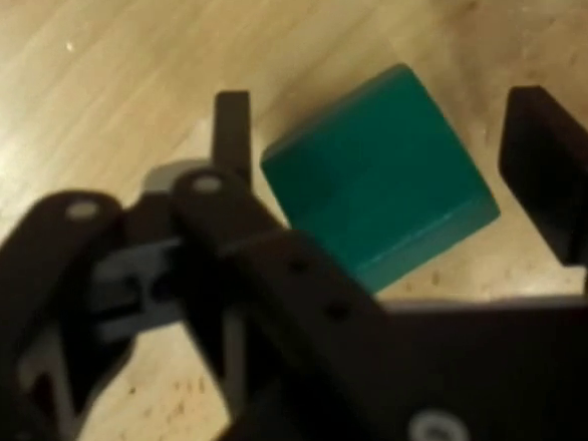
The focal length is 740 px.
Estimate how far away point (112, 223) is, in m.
0.109
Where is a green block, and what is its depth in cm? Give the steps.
Location: (378, 185)
Opposite edges: (326, 109), (425, 260)
Span in the image = sqrt((425 - 326)^2 + (260 - 109)^2) = 181 px
True span ≈ 4.1 cm
Depth = focal length * true span / span in the image = 740 * 4.1 / 181 = 16.8 cm
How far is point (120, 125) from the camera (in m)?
0.197
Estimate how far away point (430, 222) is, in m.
0.161
